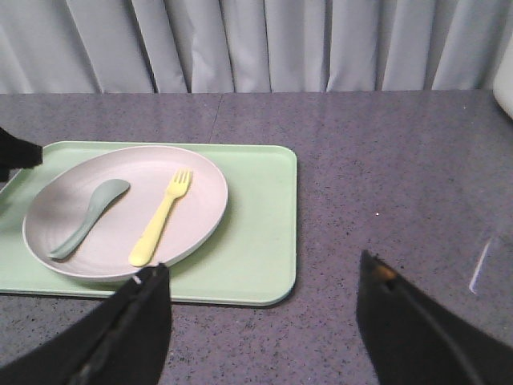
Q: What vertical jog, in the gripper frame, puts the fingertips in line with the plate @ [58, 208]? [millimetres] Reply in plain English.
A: For the arm to point straight at the plate @ [58, 208], its up/down shift in the tool frame is 123 millimetres down.
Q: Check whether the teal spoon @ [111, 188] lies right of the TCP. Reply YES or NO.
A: NO
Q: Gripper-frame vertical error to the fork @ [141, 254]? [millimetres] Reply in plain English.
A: The gripper's vertical error to the fork @ [141, 254], expressed in its own frame, is 149 millimetres down.
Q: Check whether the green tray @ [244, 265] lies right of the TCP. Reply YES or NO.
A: NO
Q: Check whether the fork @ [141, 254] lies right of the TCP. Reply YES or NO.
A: NO
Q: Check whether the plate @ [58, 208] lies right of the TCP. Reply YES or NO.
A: NO
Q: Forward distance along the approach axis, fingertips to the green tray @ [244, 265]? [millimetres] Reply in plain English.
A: Ignoring sideways offset, the green tray @ [244, 265] is ahead of the fingertips along the tool axis by 256 millimetres.
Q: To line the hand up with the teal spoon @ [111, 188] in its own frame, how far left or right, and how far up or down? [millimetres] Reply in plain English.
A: Aligning the claw with the teal spoon @ [111, 188] in the gripper's own frame takes 182 millimetres left and 107 millimetres down.
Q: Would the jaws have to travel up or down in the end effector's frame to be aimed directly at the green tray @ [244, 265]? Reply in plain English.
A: For pointing at the green tray @ [244, 265], the required vertical shift in the gripper's own frame is down.
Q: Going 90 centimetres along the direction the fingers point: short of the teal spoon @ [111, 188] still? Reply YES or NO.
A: NO
